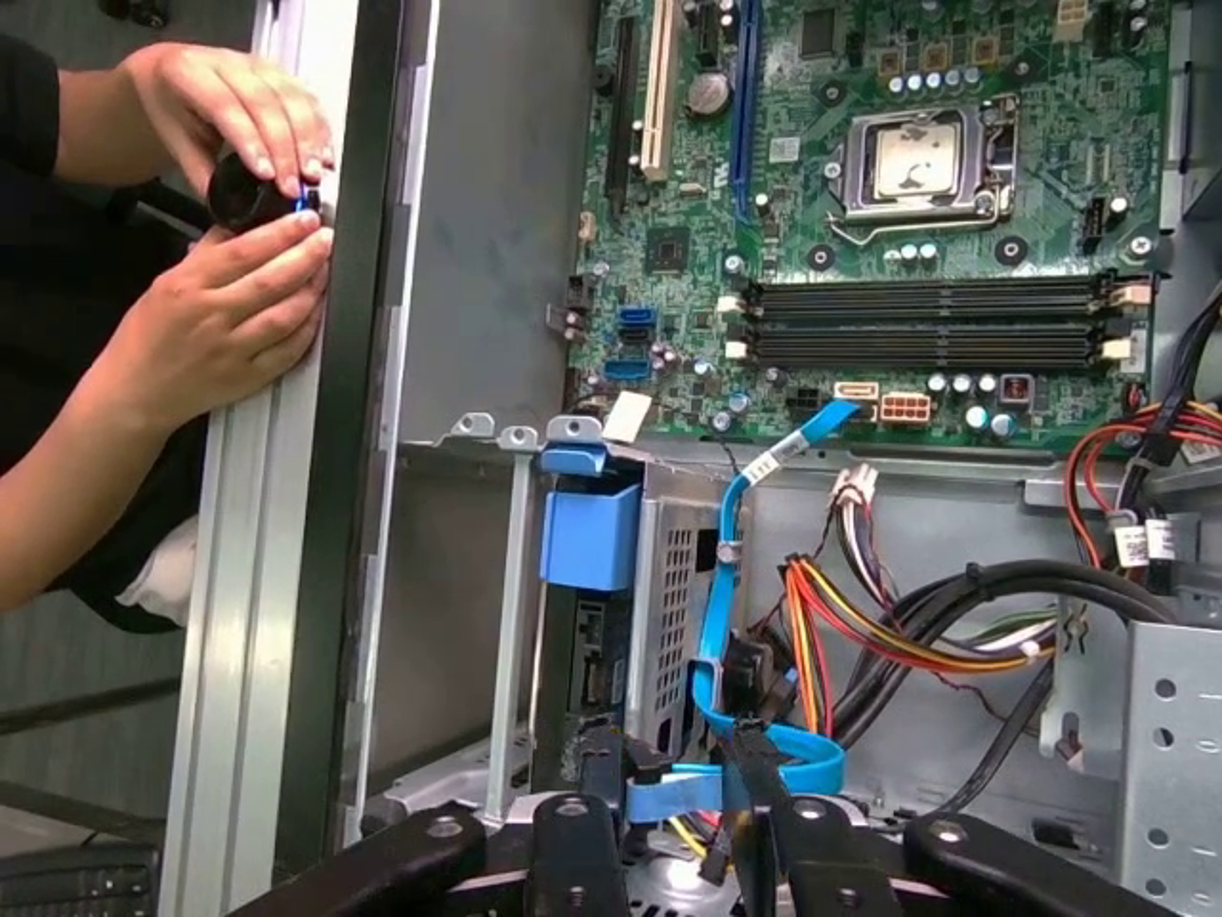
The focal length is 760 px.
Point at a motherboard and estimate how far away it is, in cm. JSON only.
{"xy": [884, 205], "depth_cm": 32.2}
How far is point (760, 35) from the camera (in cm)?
35.1
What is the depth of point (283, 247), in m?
0.44
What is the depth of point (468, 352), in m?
0.31
